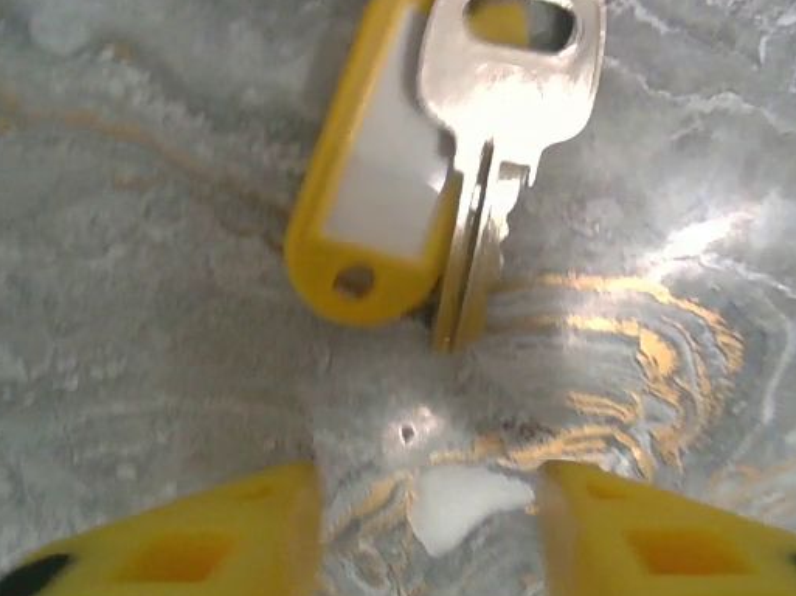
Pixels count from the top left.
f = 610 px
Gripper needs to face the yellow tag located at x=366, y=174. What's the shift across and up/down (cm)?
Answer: 0.9 centimeters left and 4.8 centimeters up to line up with the yellow tag located at x=366, y=174.
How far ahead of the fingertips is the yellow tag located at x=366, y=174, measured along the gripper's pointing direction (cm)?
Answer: I'd say 1.0 centimeters.
